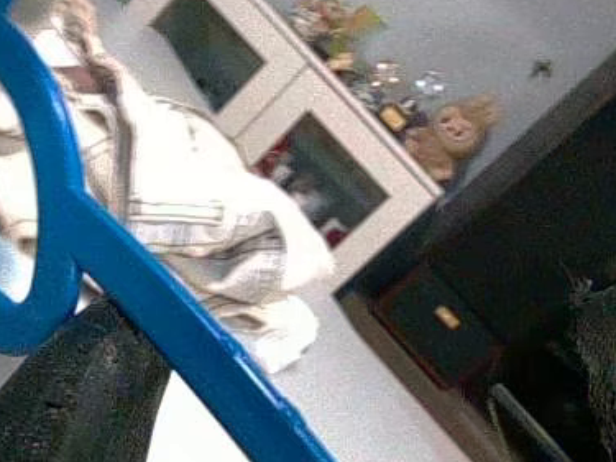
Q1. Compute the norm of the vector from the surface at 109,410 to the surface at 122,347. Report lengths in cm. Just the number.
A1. 1.0

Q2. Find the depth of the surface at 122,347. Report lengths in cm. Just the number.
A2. 8.3

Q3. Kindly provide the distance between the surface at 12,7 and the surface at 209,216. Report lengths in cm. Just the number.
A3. 30.1

